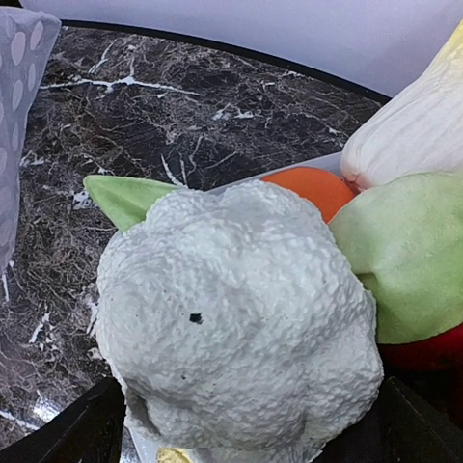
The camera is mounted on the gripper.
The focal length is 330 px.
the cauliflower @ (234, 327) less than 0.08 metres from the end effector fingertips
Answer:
yes
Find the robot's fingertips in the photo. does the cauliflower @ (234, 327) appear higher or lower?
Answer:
higher
